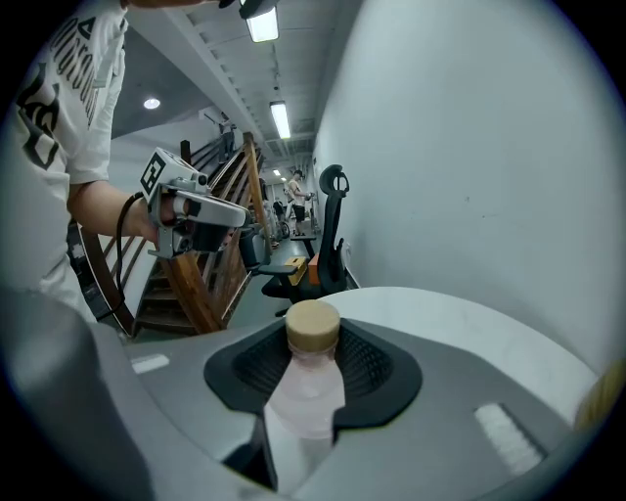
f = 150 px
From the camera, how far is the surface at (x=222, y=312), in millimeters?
1256 mm
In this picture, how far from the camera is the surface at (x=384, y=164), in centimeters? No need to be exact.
70 cm
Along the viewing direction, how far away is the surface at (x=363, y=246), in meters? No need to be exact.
1.22 m
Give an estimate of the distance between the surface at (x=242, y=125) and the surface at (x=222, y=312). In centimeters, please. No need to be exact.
284 cm
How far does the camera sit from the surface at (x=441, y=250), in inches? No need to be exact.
17 in
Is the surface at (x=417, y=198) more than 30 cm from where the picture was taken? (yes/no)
Yes
